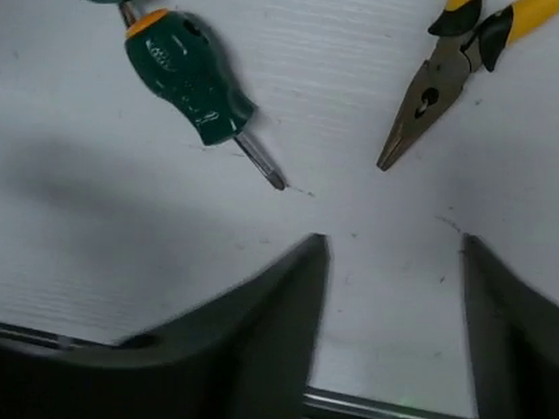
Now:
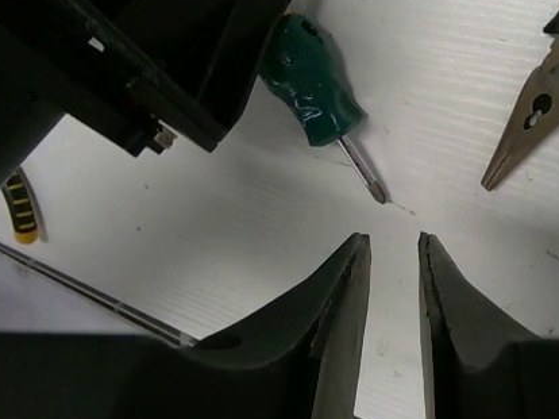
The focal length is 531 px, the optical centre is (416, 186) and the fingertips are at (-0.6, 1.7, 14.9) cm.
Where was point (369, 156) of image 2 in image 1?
[263, 147]
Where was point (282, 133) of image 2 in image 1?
[162, 127]
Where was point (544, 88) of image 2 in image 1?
[432, 83]
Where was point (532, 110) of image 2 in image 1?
[421, 101]
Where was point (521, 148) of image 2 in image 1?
[412, 133]
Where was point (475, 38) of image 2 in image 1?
[363, 34]
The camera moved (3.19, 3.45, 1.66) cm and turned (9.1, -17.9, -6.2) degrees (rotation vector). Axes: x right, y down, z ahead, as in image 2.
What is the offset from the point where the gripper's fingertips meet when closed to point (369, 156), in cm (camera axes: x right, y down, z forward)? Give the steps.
Match in image 1: (263, 147)
Lens distortion: small
Without the rotation = (263, 147) rotated by (-9.1, 17.9, 6.2) degrees = (433, 225)
Disparity in y = 225 − 156 = 69 px
Pixels from centre = 225 − 186 = 39 px
Depth = (focal length × move down − pixels from centre × move ahead) ÷ disparity = (531 × 3.45 − 39 × 1.66) ÷ 69 = (1831.95 − 64.74) ÷ 69 = 1767.21 ÷ 69 = 25.6 cm
Right of the camera = (x − centre x) × depth ÷ focal length = (369 − 416) × 25.6 ÷ 531 = -2.3 cm
Down from the camera = (y − centre y) × depth ÷ focal length = (156 − 186) × 25.6 ÷ 531 = -1.4 cm
Offset = (right, down, depth) − fingertips = (-2.3, -1.4, 25.6) − (-0.6, 1.7, 14.9) = (-1.7, -3.1, 10.7) cm
Is that point where the fingertips would close? no
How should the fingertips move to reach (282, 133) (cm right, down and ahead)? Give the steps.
Match in image 1: (162, 127)
Lens distortion: small
Without the rotation = (162, 127) rotated by (-9.1, 17.9, 6.2) degrees = (348, 198)
Disparity in x = 348 − 282 = 66 px
Pixels from centre = 348 − 416 = -68 px
Depth = (focal length × move right − pixels from centre × move ahead) ÷ disparity = (531 × 3.19 − (-68) × 1.66) ÷ 66 = (1693.89 − (-112.88)) ÷ 66 = 1806.77 ÷ 66 = 27.4 cm
Right of the camera = (x − centre x) × depth ÷ focal length = (282 − 416) × 27.4 ÷ 531 = -6.9 cm
Down from the camera = (y − centre y) × depth ÷ focal length = (133 − 186) × 27.4 ÷ 531 = -2.7 cm
Offset = (right, down, depth) − fingertips = (-6.9, -2.7, 27.4) − (-0.6, 1.7, 14.9) = (-6.3, -4.4, 12.5) cm
Is that point where the fingertips would close? no
